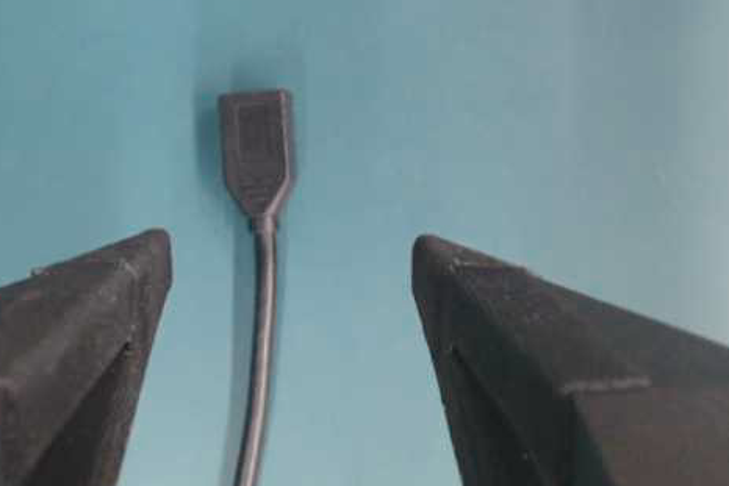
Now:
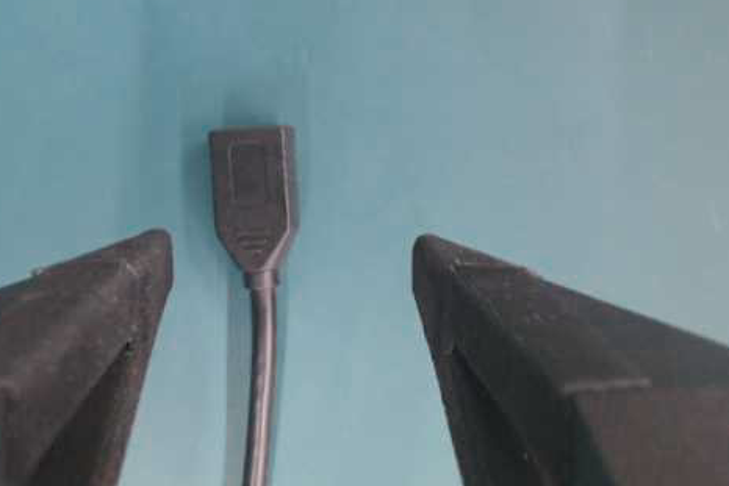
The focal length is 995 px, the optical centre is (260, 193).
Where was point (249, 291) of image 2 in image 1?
[253, 234]
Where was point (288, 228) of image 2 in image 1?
[287, 178]
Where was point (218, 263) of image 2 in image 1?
[225, 212]
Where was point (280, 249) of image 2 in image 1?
[281, 197]
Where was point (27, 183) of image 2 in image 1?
[58, 138]
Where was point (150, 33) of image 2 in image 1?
[169, 8]
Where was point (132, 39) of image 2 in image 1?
[153, 13]
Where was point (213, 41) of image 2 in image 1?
[224, 15]
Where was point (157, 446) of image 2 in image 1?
[168, 375]
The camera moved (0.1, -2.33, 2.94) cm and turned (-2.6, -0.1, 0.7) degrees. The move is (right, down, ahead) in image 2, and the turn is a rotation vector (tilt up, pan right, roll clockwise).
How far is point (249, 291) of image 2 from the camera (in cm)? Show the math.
Match in image 1: (253, 234)
Lens distortion: small
Without the rotation = (253, 234) rotated by (2.6, 0.1, -0.7) degrees = (255, 189)
Parallax in y = 189 − 291 = -102 px
Pixels from centre = 189 − 193 = -4 px
Depth = (focal length × move down − pixels from centre × move ahead) ÷ parallax = (995 × (-2.33) − (-4) × 2.94) ÷ (-102) = (-2318.35 − (-11.76)) ÷ (-102) = -2306.59 ÷ (-102) = 22.6 cm
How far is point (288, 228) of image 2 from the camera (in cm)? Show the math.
Match in image 1: (287, 178)
Lens distortion: small
Without the rotation = (287, 178) rotated by (2.6, 0.1, -0.7) degrees = (288, 132)
Parallax in y = 132 − 228 = -96 px
Pixels from centre = 132 − 193 = -61 px
Depth = (focal length × move down − pixels from centre × move ahead) ÷ parallax = (995 × (-2.33) − (-61) × 2.94) ÷ (-96) = (-2318.35 − (-179.34)) ÷ (-96) = -2139.01 ÷ (-96) = 22.3 cm
